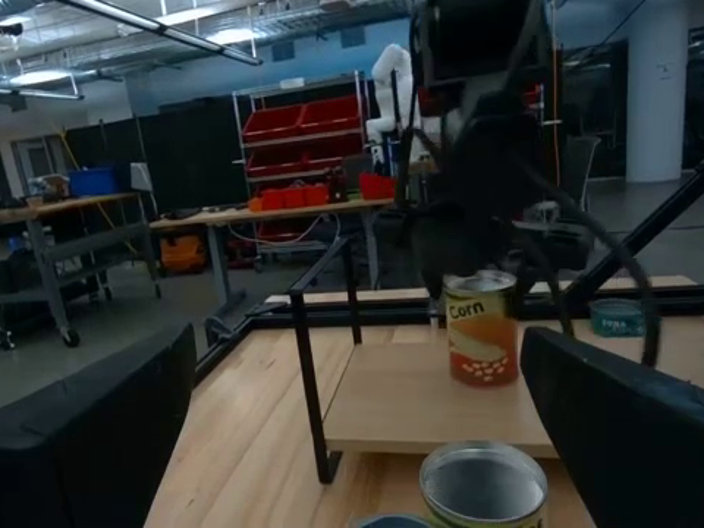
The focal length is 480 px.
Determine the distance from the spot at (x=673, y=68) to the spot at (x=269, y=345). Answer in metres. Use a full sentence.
The distance of the spot at (x=673, y=68) from the spot at (x=269, y=345) is about 4.836 metres.

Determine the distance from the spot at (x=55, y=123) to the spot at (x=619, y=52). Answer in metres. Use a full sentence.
The distance of the spot at (x=55, y=123) from the spot at (x=619, y=52) is about 5.451 metres.

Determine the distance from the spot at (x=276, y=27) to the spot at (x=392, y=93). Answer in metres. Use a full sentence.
The distance of the spot at (x=276, y=27) from the spot at (x=392, y=93) is about 2.559 metres.

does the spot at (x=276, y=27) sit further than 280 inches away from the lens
No.

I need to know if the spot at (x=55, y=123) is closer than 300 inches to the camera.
Yes.

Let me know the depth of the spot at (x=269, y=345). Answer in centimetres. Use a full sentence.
Relative to the camera, the spot at (x=269, y=345) sits at a depth of 74.9 centimetres.

